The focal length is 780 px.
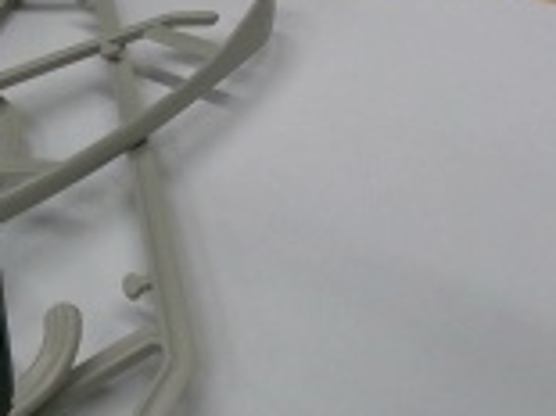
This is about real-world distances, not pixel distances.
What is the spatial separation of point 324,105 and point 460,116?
0.208 ft

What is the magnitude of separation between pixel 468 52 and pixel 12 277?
0.246 m

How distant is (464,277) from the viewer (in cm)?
28.3

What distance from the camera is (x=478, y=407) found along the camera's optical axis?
0.241m

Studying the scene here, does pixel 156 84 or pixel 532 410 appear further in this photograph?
pixel 156 84

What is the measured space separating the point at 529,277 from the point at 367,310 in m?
0.060

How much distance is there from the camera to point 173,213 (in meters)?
0.321

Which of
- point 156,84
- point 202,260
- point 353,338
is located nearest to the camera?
point 353,338

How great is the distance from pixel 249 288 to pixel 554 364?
0.354 feet

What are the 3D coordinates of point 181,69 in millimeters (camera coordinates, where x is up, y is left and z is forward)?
(71, 50, 403)

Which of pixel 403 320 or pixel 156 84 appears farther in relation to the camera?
pixel 156 84

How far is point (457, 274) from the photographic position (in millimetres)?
284

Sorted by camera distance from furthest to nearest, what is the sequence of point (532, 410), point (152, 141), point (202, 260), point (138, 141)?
point (152, 141) → point (138, 141) → point (202, 260) → point (532, 410)

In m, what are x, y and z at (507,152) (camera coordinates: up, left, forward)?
(0.024, -0.099, 0.335)

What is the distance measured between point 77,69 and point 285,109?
11.8cm

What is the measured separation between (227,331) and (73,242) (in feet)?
0.265

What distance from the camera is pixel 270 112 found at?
0.368 meters

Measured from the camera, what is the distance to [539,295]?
0.273 m

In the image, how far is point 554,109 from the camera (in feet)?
1.169

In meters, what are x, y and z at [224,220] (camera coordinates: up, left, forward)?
(-0.005, 0.022, 0.315)

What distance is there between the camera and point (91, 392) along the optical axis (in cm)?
25.2

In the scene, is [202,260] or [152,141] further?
[152,141]

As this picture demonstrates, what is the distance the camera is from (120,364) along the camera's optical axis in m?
0.251
